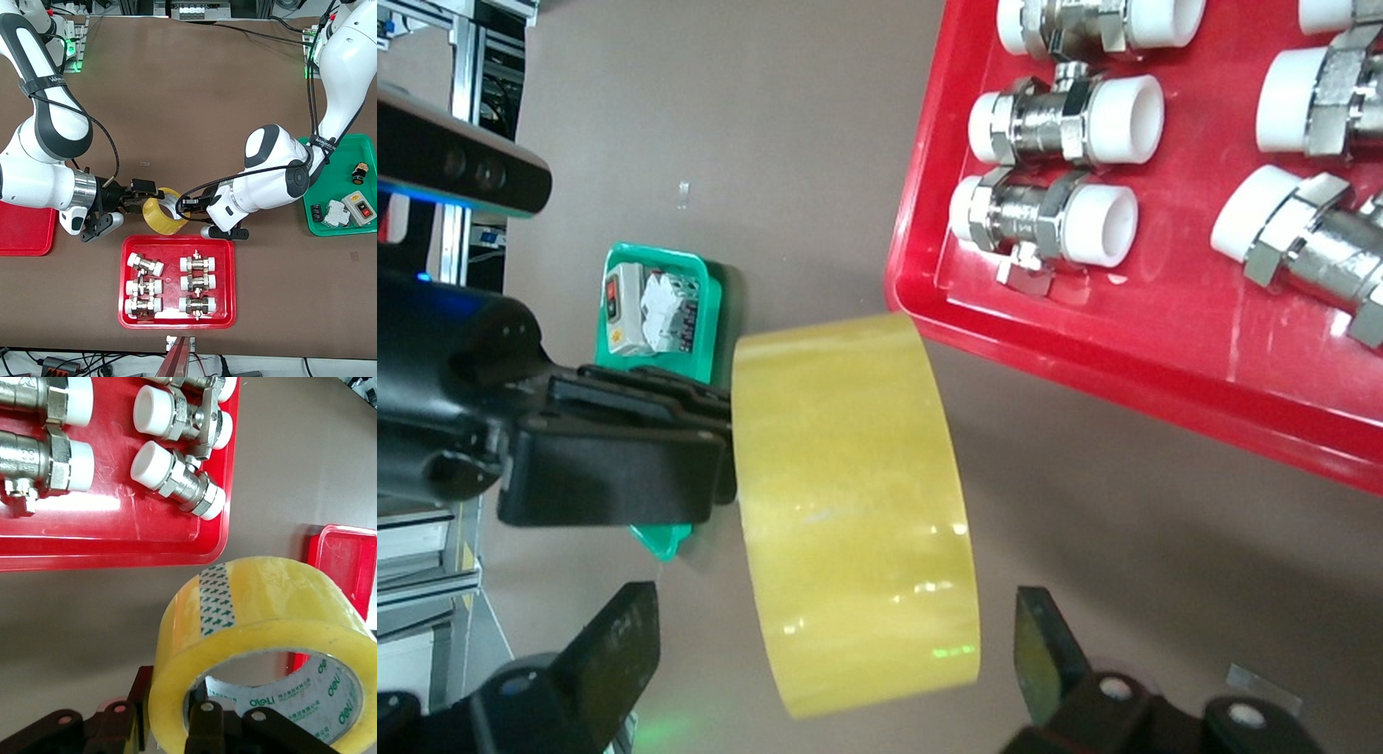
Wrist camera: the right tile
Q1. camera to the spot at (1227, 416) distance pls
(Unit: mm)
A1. 279 millimeters

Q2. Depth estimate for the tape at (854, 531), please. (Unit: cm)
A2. 14.9 centimeters

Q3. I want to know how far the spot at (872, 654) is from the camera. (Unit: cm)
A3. 15.2 centimeters

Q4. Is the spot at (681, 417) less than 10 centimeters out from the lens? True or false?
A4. false

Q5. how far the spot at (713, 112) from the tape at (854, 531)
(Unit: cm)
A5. 62.8 centimeters

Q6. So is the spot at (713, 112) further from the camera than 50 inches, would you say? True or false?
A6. false

